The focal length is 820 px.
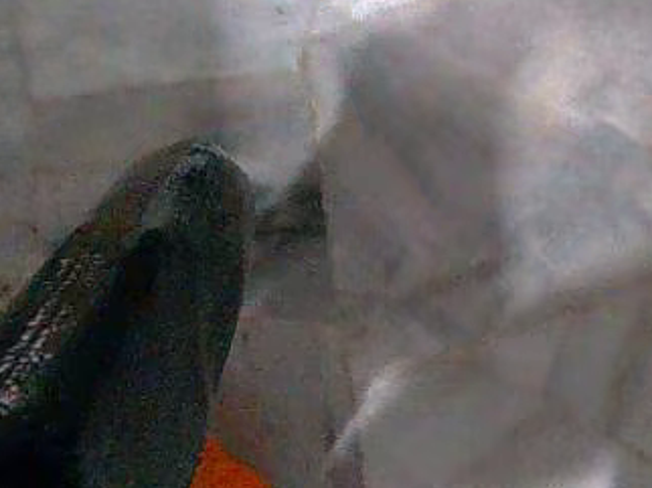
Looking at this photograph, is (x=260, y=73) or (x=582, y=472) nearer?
(x=582, y=472)

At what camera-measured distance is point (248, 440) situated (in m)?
0.688

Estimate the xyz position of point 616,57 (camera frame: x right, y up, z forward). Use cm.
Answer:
(25.0, 16.0, 67.4)

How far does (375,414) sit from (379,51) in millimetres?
312

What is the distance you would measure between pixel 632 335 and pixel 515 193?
14.8 cm

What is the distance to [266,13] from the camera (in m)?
0.769

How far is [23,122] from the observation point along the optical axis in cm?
82.9

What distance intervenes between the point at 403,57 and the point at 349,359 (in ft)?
0.873

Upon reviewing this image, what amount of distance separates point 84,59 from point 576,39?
0.468m

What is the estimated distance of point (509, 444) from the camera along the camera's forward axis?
2.093ft

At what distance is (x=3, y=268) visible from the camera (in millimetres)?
791

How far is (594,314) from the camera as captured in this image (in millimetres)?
638

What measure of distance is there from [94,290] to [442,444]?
609 millimetres

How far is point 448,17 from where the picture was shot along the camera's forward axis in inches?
28.25

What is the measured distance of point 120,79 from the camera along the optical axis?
2.632 ft

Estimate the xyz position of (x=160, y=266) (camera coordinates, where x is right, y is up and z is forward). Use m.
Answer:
(-0.014, -0.002, 0.076)

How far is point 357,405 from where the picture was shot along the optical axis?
0.672 metres

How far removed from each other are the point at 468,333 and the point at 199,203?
59.2 cm

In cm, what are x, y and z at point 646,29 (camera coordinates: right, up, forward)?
(27.7, 18.6, 67.2)
